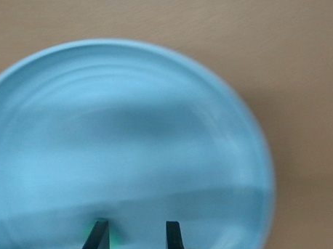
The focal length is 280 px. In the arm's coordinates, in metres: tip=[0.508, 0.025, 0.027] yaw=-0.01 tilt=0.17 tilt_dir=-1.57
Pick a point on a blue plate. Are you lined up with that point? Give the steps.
Blue plate: pixel (108, 120)
Going straight down, the gripper lands at: (138, 212)
Gap right in the picture ≈ -0.018 m
Gap up in the picture ≈ 0.063 m
Picture right, in the arm's axes = (cos(yaw), sin(yaw)) = (cos(-0.01), sin(-0.01)) = (1.000, -0.010)
Picture up, in the arm's axes = (-sin(yaw), cos(yaw)) = (0.010, 1.000)
Move = gap right · picture right + gap up · picture up = -0.018 · (1.000, -0.010) + 0.063 · (0.010, 1.000) = (-0.017, 0.063) m
New position = tip + move = (0.508, 0.025) + (-0.017, 0.063) = (0.491, 0.088) m
Length of the move = √((-0.017)² + 0.063²) = 0.065 m
Lined up (within 0.02 m)? 0.065 ≥ 0.02, so no
